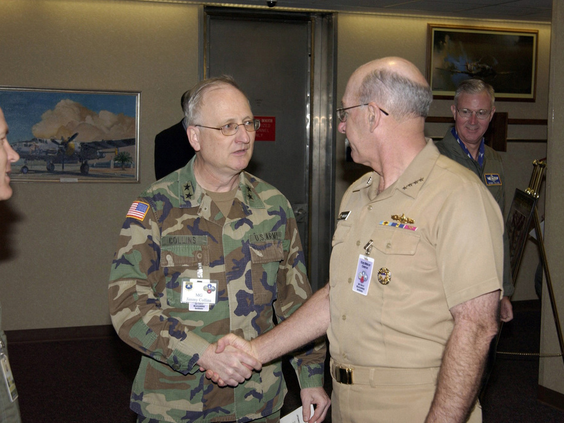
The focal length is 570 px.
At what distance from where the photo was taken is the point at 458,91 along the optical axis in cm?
405

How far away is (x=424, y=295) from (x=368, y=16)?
513 centimetres

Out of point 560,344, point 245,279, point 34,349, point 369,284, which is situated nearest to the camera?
point 369,284

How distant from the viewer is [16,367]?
499 cm

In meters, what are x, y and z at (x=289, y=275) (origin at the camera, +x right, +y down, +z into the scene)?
(0.03, 0.26, 2.31)

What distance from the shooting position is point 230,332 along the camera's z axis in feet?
6.90

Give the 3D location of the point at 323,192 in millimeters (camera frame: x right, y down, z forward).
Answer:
(463, -215, 6365)

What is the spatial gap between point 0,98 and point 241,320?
14.8 ft

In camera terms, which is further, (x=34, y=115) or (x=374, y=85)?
(x=34, y=115)

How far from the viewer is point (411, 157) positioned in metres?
1.77

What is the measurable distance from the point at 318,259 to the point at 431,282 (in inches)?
189

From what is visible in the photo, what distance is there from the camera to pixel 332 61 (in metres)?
6.13

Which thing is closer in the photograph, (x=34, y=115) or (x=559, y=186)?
(x=559, y=186)

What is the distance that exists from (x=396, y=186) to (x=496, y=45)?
5499 millimetres

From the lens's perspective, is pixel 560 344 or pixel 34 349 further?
pixel 34 349

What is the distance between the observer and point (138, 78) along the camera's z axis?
5.76 metres

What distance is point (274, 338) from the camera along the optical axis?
6.90ft

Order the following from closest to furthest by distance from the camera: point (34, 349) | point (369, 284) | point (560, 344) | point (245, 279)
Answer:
point (369, 284) → point (245, 279) → point (560, 344) → point (34, 349)

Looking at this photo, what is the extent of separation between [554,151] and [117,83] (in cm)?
407

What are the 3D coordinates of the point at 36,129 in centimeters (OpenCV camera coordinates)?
(-242, -80, 561)

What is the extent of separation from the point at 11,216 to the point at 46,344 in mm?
1302

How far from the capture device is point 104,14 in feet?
18.5

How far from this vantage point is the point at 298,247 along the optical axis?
2349 mm
